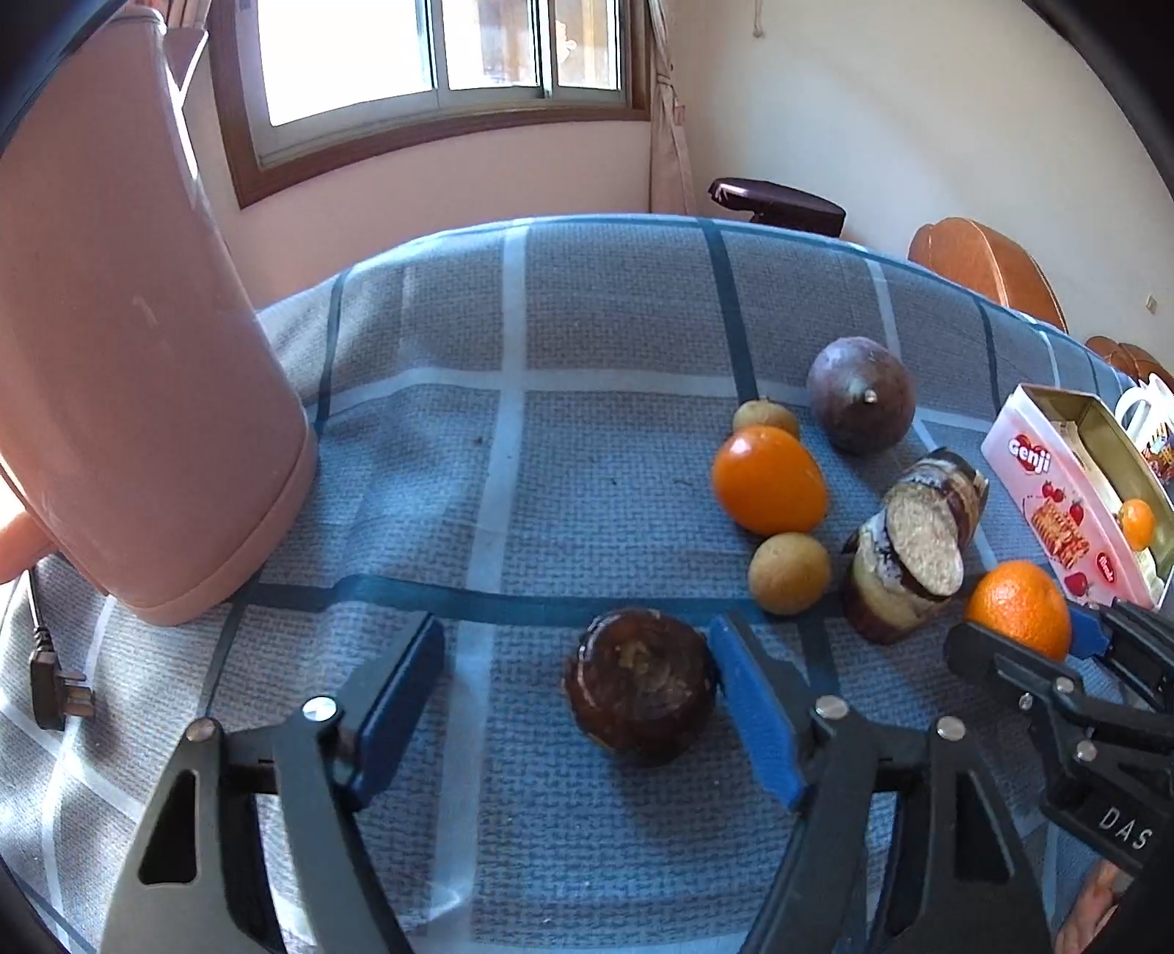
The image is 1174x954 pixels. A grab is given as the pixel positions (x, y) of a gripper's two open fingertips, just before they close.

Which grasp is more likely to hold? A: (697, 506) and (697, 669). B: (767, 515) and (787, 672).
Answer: B

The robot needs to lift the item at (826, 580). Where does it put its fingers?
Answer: [[773, 528], [787, 654]]

